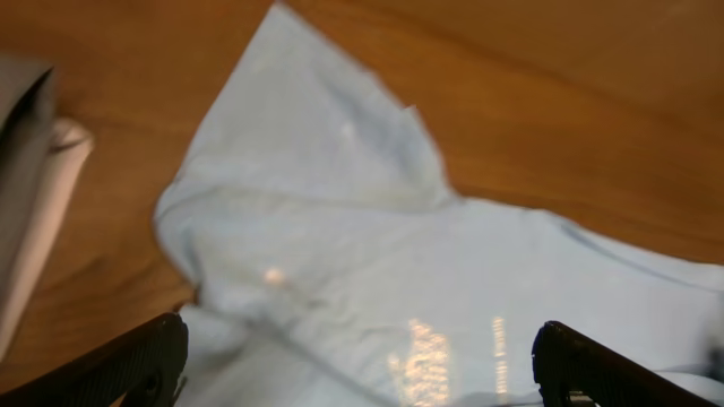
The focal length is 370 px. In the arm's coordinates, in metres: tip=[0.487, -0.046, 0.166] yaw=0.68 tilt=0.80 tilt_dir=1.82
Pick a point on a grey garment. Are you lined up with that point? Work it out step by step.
Grey garment: pixel (26, 77)
Where the gripper would land if it went straight down: (260, 312)
Offset right in the picture ≈ -0.124 m
Offset up in the picture ≈ 0.107 m
Picture right, in the arm's axes = (cos(yaw), sin(yaw)) = (cos(0.68), sin(0.68)) = (0.778, 0.629)
Picture up, in the arm's axes = (-sin(yaw), cos(yaw)) = (-0.629, 0.778)
Move = offset right × picture right + offset up × picture up = -0.124 × (0.778, 0.629) + 0.107 × (-0.629, 0.778) = (-0.164, 0.005) m
Target = tip + move = (0.487, -0.046) + (-0.164, 0.005) = (0.323, -0.041) m
Distance to move = √((-0.164)² + 0.005²) = 0.164 m
Lined up (within 0.02 m)? 0.164 ≥ 0.02, so no
